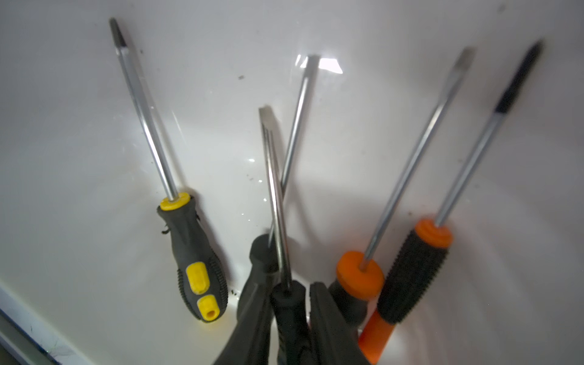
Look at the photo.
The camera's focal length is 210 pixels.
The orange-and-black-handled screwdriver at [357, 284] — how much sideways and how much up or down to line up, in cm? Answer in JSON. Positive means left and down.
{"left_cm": -2.9, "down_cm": -1.0}

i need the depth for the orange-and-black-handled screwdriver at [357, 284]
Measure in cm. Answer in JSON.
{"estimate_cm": 8.8}

